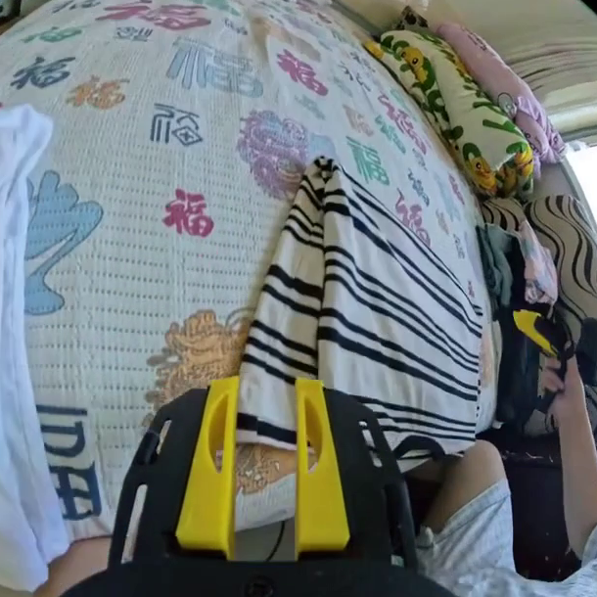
If I'm looking through this camera, how far away is pixel (134, 377) (metres)?
Approx. 0.165 meters.
If I'm looking through this camera, how far away is pixel (224, 206) (metres)?
Approx. 0.258 meters.
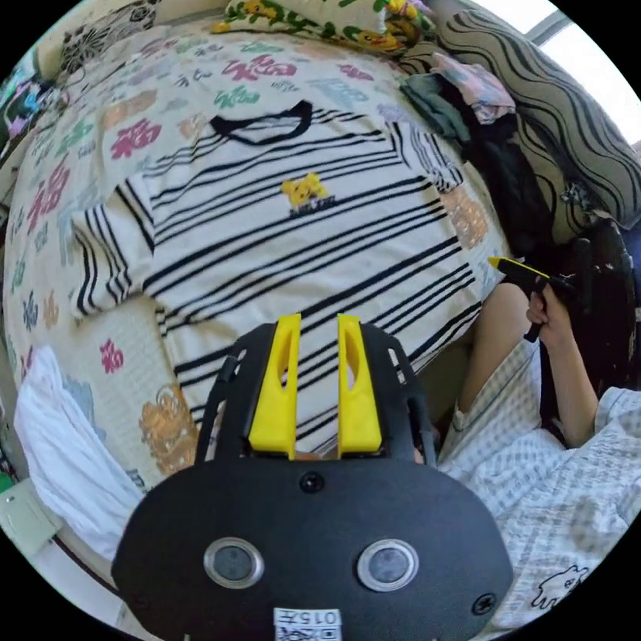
If I'm looking through this camera, how far away is pixel (478, 269) (metres)?
Approx. 0.398 meters.
If I'm looking through this camera, how far away is pixel (440, 240) (metres)?
Approx. 0.371 meters.
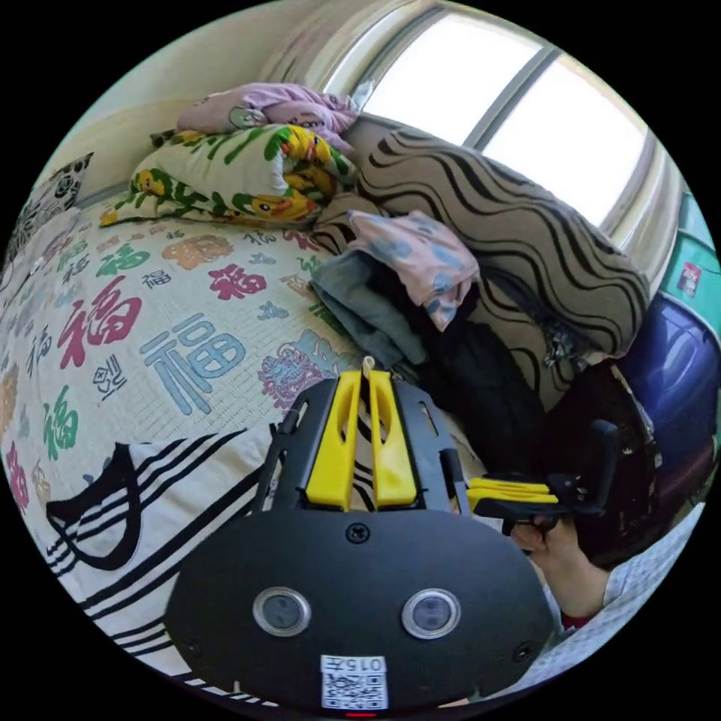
If I'm looking through this camera, how far away is pixel (325, 488) (metres)?
Approx. 0.063 meters.
If I'm looking through this camera, how far away is pixel (221, 443) (metres)?
Approx. 0.209 meters.
